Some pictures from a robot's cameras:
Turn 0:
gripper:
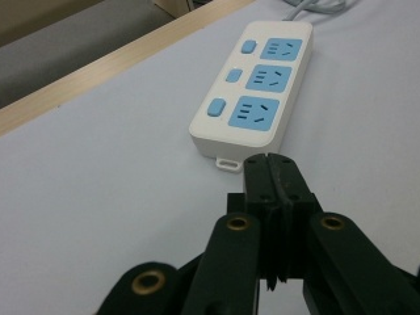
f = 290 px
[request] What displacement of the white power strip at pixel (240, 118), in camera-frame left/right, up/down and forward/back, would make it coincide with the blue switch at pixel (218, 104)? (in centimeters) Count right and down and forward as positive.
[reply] (-2, -1, +1)
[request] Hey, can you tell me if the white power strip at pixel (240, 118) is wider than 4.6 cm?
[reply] yes
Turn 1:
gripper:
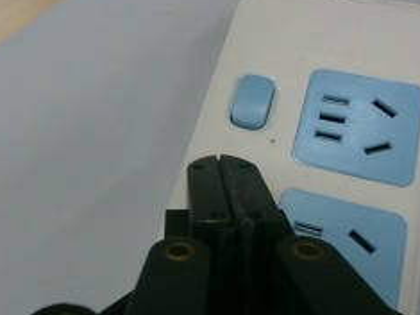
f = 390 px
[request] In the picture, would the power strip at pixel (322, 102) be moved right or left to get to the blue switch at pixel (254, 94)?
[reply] left
